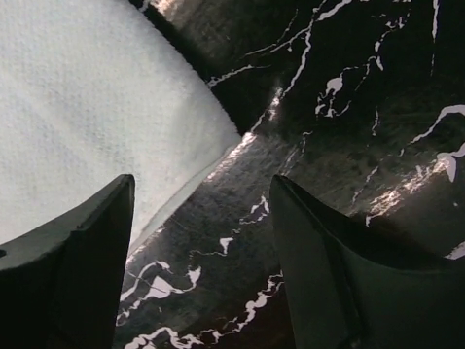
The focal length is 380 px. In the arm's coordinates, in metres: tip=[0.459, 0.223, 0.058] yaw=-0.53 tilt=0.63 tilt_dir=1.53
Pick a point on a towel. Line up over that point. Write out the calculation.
Towel: pixel (39, 89)
Going straight down, the gripper lands at: (226, 150)
Error right in the image ≈ -0.112 m
Error up in the image ≈ 0.020 m
Image right, in the arm's axes = (cos(yaw), sin(yaw)) = (cos(-0.53), sin(-0.53)) = (0.863, -0.506)
Image up, in the arm's axes = (-sin(yaw), cos(yaw)) = (0.506, 0.863)
Move = error right · image right + error up · image up = -0.112 · (0.863, -0.506) + 0.020 · (0.506, 0.863) = (-0.087, 0.074) m
New position = tip + move = (0.459, 0.223) + (-0.087, 0.074) = (0.372, 0.297) m
Distance to move = √((-0.087)² + 0.074²) = 0.114 m
Already lined up (within 0.02 m)? 0.114 ≥ 0.02, so no
